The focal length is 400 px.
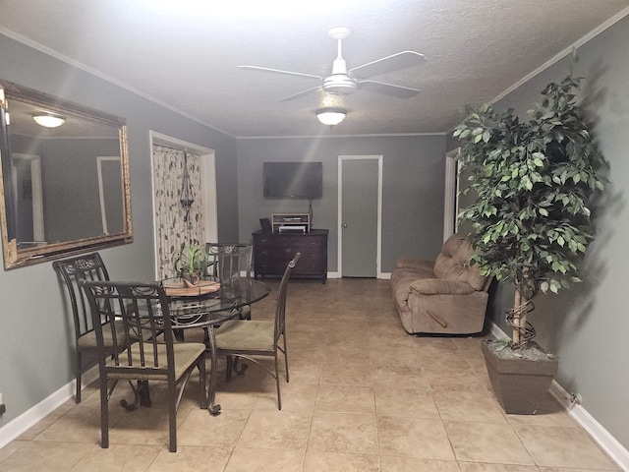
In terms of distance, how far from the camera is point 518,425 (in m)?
2.44

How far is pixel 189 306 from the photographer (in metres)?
2.46

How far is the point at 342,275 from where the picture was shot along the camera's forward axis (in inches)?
259

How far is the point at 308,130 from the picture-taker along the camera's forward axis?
5840 millimetres

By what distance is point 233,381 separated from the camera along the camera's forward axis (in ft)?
9.91

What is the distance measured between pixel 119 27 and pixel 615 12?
258 centimetres

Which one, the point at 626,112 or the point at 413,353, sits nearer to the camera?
the point at 626,112

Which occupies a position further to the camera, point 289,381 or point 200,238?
point 200,238

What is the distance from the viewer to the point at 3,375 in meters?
2.24

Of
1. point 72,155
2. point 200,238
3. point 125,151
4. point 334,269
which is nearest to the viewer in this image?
point 72,155

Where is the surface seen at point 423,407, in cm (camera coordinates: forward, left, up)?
(265, -72, -113)

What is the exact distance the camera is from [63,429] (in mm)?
2396

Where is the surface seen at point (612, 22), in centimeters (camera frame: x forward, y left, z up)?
(211, -158, 113)

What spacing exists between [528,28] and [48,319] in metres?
3.35

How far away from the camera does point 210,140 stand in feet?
17.5

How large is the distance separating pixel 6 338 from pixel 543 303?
347cm

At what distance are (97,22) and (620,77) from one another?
2.75 metres

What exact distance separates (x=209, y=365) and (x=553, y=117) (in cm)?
299

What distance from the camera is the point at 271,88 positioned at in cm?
342

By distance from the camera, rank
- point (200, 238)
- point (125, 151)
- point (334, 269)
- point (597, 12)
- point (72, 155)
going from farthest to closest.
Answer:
point (334, 269) > point (200, 238) > point (125, 151) > point (72, 155) > point (597, 12)

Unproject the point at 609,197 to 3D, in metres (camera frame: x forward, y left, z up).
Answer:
(2.20, -1.62, 0.21)

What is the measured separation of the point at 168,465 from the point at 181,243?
3.13 meters

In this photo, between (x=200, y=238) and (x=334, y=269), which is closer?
(x=200, y=238)
